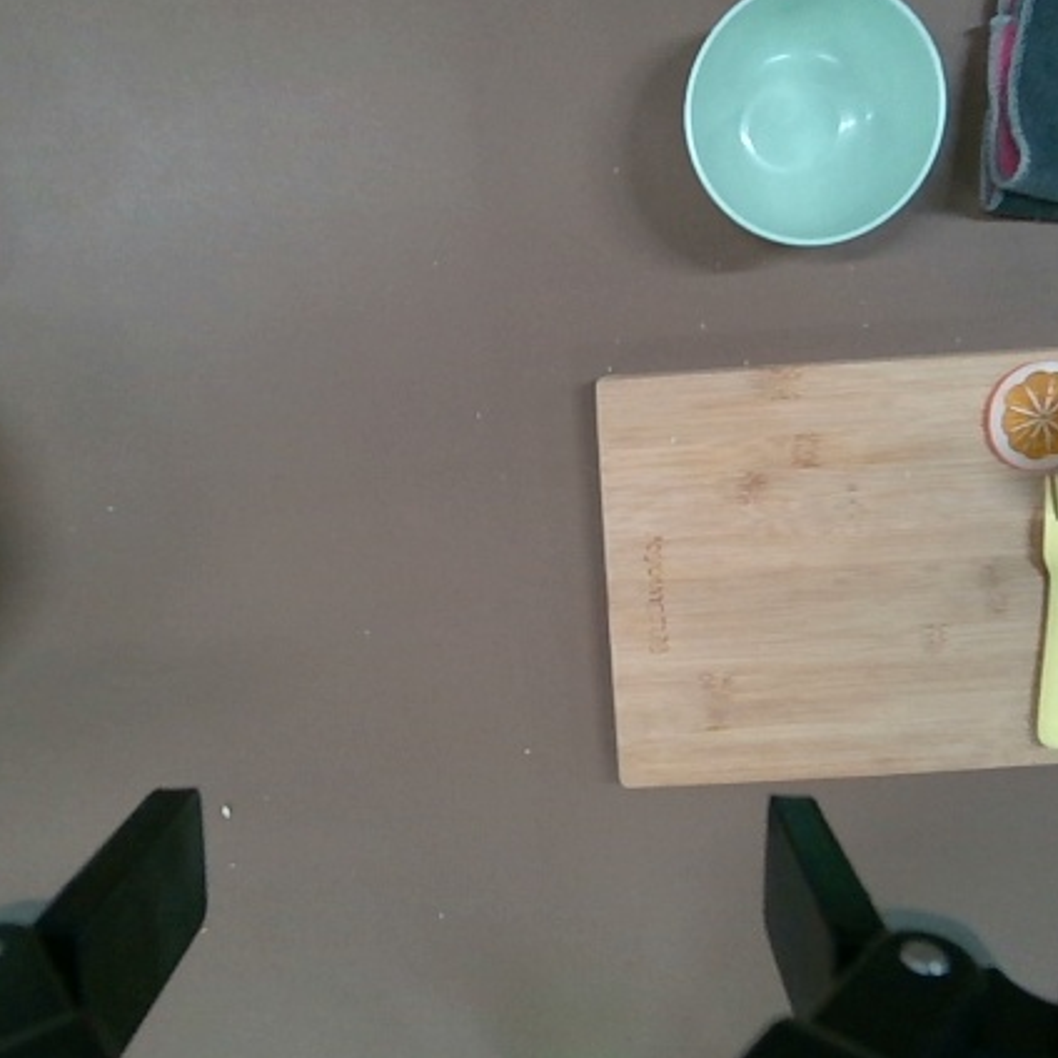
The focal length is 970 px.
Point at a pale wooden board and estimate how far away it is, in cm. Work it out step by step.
Location: (827, 575)
Opposite edges: (907, 359), (932, 770)
Size in pixels = sqrt((932 - 907)^2 + (770 - 359)^2) = 412 px
Actual size ≈ 23.6 cm
Depth = focal length * actual size / size in pixels = 970 * 23.6 / 412 = 55.6 cm
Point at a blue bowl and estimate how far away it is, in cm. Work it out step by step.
Location: (814, 101)
Opposite edges: (687, 109), (944, 109)
Size in pixels = 944 - 687 = 257 px
Actual size ≈ 11.7 cm
Depth = focal length * actual size / size in pixels = 970 * 11.7 / 257 = 44.2 cm
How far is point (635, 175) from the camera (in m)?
0.498
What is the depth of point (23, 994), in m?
0.100
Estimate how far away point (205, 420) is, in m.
0.531
